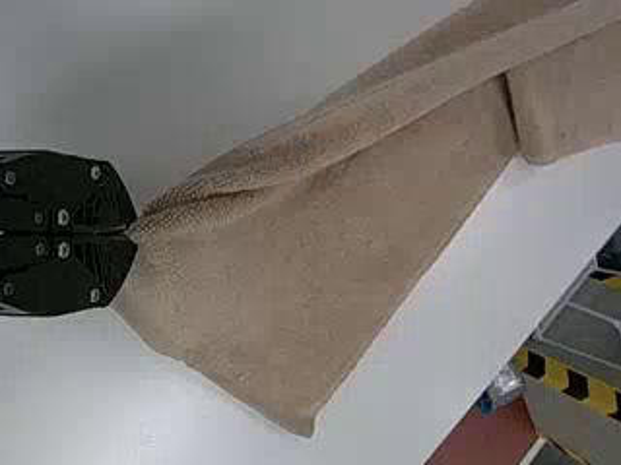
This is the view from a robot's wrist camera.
<question>Is the towel near 326,252 farther from the camera than the spot at pixel 148,28? Return JSON.</question>
<answer>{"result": true}</answer>
<question>Is the spot at pixel 154,39 farther from the camera than the spot at pixel 245,314? Return JSON.</question>
<answer>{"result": false}</answer>
<question>Is the spot at pixel 245,97 farther from the camera than the spot at pixel 497,415? Return JSON.</question>
<answer>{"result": false}</answer>
